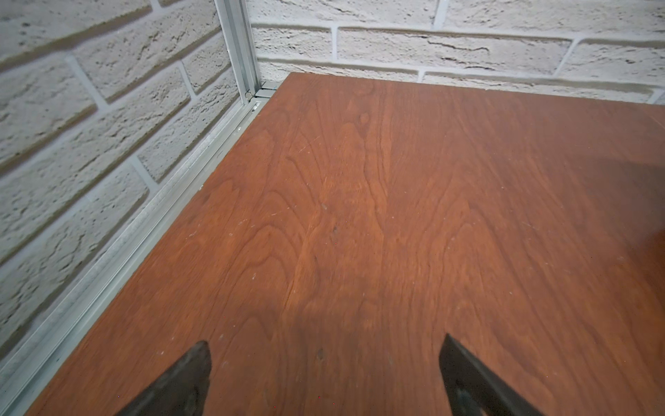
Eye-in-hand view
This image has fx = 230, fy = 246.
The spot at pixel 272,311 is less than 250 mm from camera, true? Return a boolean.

True

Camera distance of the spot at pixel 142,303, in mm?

174 mm.

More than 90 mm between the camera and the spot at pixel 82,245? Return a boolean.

True

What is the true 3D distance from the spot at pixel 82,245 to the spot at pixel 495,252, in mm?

368 mm.

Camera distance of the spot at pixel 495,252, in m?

0.190 m.

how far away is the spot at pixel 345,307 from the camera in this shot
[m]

0.166 m.

